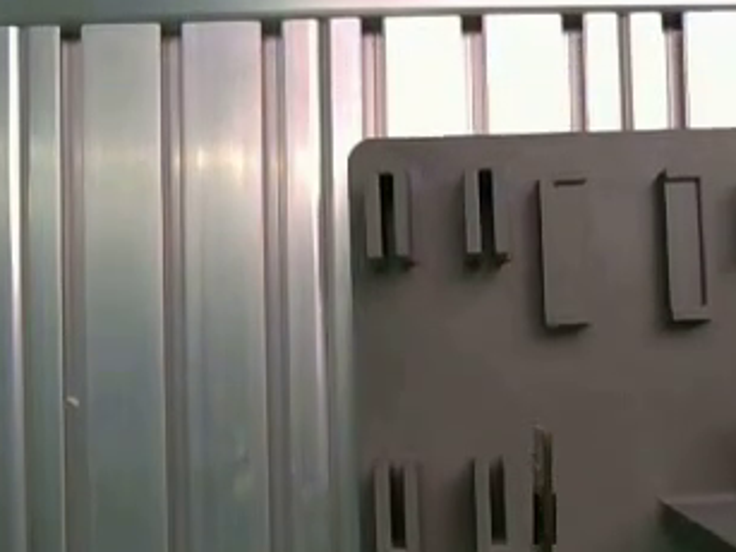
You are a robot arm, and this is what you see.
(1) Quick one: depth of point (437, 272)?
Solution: It's about 36.5 cm away.
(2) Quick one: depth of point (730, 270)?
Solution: It's about 35.3 cm away.
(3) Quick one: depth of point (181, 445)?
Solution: It's about 37.4 cm away.
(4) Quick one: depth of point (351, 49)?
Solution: It's about 38.6 cm away.
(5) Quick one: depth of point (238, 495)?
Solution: It's about 36.9 cm away.
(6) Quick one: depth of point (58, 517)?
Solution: It's about 37.6 cm away.
